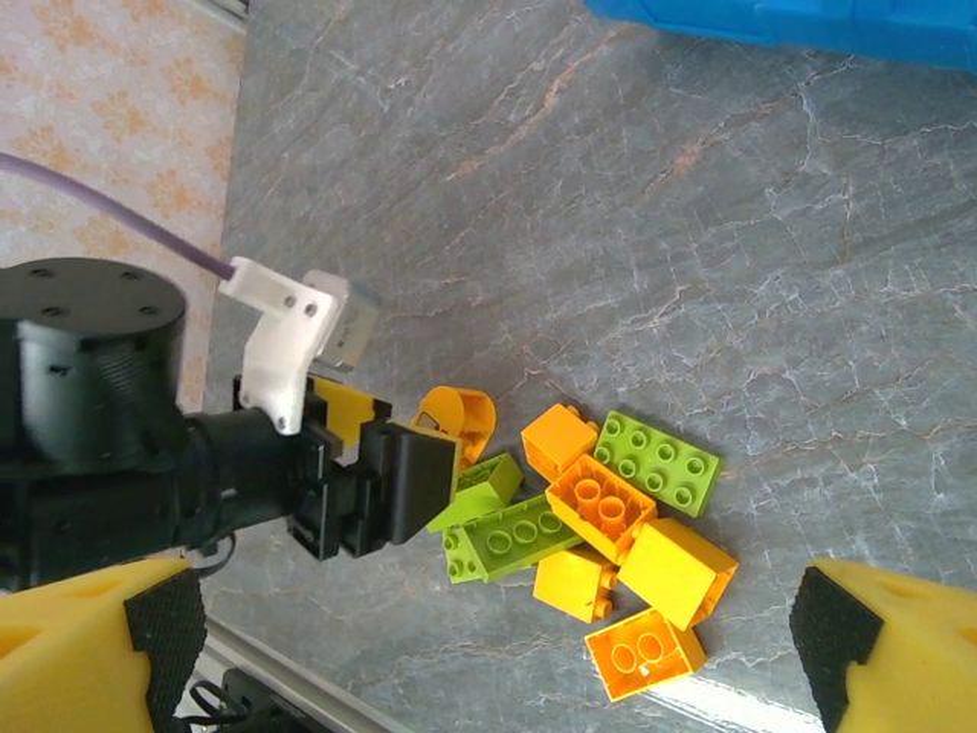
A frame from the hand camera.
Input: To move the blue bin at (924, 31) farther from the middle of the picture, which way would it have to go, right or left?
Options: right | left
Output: right
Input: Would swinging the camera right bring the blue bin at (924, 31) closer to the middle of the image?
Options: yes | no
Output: yes
